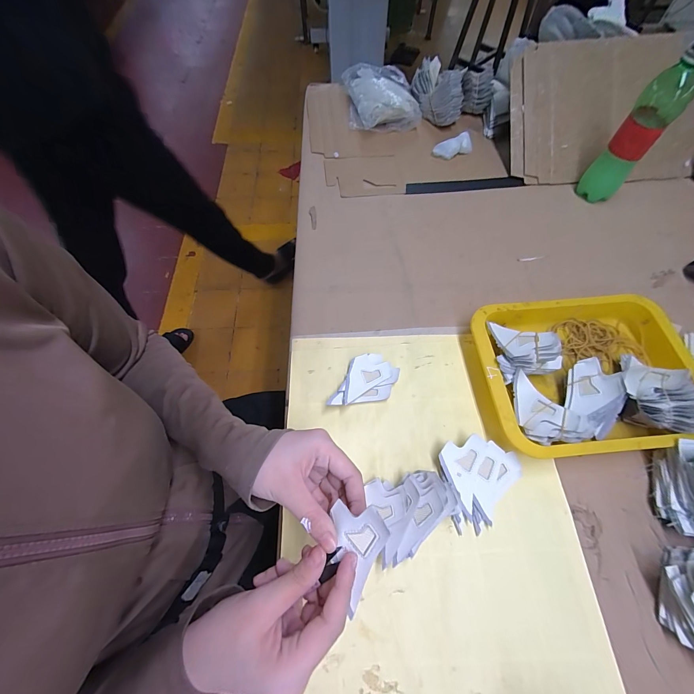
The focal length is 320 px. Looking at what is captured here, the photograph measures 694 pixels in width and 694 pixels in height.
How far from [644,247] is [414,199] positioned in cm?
38.0

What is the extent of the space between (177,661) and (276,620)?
0.251 ft

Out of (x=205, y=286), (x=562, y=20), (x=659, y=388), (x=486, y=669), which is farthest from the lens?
(x=205, y=286)

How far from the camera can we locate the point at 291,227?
1.487m

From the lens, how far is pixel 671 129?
1.820ft

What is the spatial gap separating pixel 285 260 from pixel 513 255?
0.968 m

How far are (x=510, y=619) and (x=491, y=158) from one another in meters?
0.693

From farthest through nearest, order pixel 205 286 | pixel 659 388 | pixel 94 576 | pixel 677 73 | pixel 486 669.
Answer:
1. pixel 205 286
2. pixel 677 73
3. pixel 659 388
4. pixel 486 669
5. pixel 94 576

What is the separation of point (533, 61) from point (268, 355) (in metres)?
1.064

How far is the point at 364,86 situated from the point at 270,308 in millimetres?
839

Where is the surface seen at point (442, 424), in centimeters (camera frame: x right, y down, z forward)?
(11.7, 9.5, 39.1)

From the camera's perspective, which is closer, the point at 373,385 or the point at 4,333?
the point at 4,333

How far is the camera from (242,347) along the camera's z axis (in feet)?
4.060

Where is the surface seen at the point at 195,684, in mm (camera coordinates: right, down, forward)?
(-101, 225, 211)

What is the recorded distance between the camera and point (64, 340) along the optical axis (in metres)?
0.208

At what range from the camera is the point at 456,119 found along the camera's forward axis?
63.3 cm

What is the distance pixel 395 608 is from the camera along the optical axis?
1.018ft

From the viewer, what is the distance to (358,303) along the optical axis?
1.558 feet

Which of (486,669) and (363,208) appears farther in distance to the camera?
(363,208)

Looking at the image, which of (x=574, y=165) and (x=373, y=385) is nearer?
(x=373, y=385)

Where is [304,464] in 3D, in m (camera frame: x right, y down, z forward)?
(-0.034, 0.096, 0.257)

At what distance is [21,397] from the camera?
0.178 metres

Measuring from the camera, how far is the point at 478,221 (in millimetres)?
537
